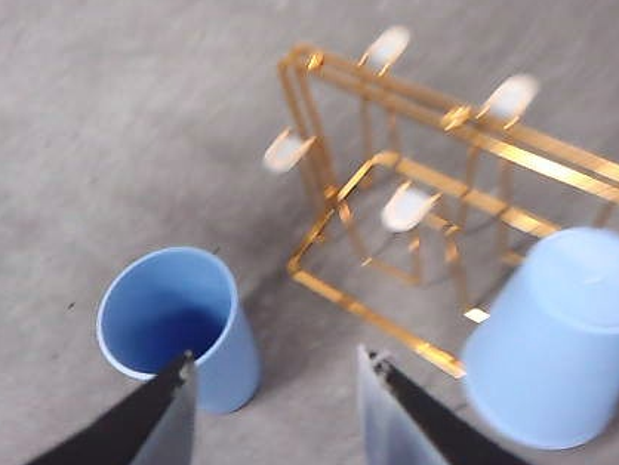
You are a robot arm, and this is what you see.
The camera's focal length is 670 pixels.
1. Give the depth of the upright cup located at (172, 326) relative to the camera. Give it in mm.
439 millimeters
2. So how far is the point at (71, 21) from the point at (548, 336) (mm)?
599 millimeters
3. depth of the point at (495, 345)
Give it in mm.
350 millimeters
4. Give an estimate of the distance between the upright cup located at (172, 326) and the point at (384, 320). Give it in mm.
144 millimeters
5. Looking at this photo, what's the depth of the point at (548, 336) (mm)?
304 millimeters
